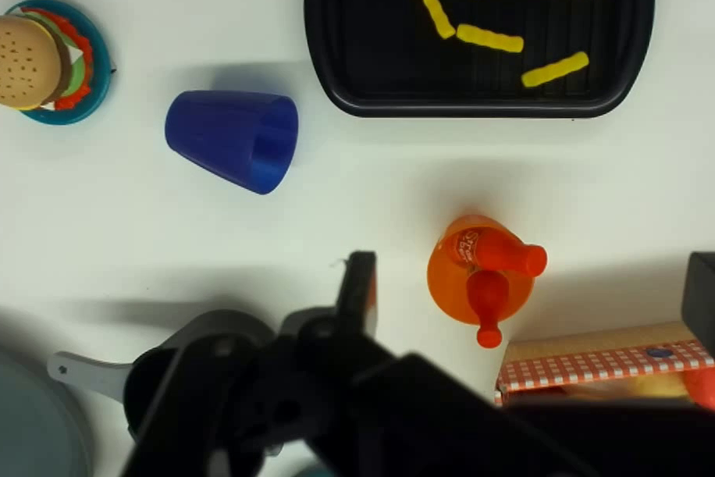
| true width of the orange cup @ (449, 290) | 3.1 inches |
| width of the blue cup @ (221, 133) in scene | 2.6 inches |
| true length of the blue cup @ (221, 133) | 3.9 inches |
